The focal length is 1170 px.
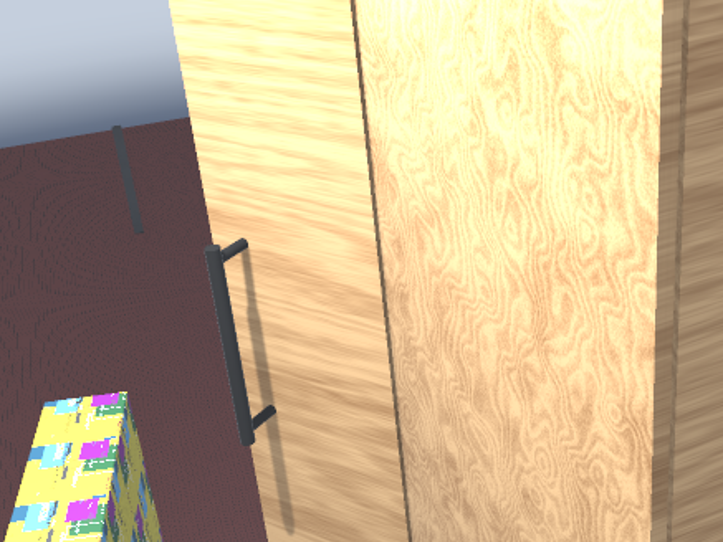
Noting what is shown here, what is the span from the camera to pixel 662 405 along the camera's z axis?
1.543 ft

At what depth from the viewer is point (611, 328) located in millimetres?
485

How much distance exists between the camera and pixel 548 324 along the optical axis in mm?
541

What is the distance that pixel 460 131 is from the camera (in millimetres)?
578

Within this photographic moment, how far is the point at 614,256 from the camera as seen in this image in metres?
0.468

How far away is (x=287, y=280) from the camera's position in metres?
0.796

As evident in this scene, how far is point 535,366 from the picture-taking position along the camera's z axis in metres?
0.566
